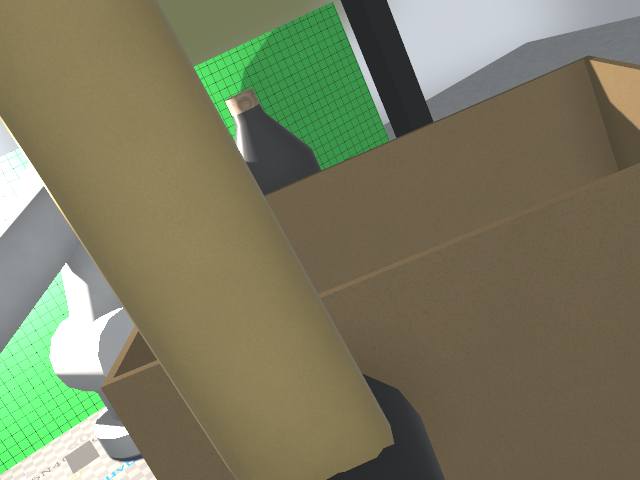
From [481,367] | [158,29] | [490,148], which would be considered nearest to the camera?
[158,29]

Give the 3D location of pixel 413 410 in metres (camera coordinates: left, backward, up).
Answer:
(-0.049, -0.368, -0.089)

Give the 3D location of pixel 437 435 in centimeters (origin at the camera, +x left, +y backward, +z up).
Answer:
(-6.8, -40.7, -11.3)

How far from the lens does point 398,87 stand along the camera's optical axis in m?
2.791

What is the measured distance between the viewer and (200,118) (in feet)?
0.841

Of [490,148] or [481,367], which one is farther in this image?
[490,148]

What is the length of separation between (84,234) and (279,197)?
0.411m

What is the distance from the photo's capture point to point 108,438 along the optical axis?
78.2cm

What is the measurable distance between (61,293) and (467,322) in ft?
2.214

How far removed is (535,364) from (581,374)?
0.027 meters

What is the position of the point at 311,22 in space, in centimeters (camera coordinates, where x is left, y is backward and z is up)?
(1.3, -106.4, 32.9)

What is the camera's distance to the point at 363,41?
280.4 cm

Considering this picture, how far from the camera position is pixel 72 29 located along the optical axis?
0.228 metres

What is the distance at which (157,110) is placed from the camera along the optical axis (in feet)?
0.797

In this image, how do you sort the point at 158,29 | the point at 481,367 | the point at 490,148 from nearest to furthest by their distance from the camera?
the point at 158,29, the point at 481,367, the point at 490,148

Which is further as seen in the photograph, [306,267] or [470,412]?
[306,267]

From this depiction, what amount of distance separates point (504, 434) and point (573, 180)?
1.091 ft

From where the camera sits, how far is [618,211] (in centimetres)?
36.5

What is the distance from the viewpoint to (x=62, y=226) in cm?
72.7

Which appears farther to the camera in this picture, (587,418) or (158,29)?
(587,418)

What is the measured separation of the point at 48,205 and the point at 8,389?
0.299 m

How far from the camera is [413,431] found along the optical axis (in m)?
0.331

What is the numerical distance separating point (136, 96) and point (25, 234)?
1.694ft
